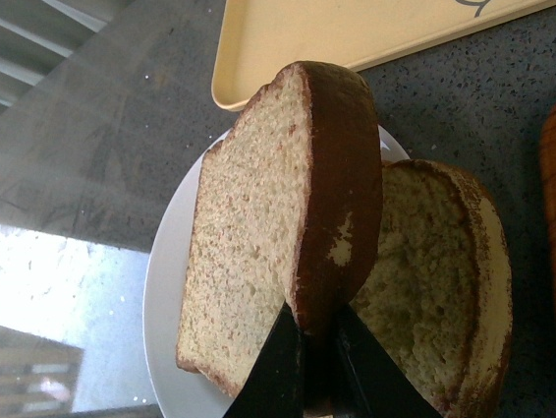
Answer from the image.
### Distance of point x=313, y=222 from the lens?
85 mm.

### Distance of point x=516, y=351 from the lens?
146 mm.

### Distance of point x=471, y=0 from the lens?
200 mm.

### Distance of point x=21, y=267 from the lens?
558 mm.

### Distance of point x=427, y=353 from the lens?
83 mm.

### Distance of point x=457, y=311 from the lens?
109 mm.

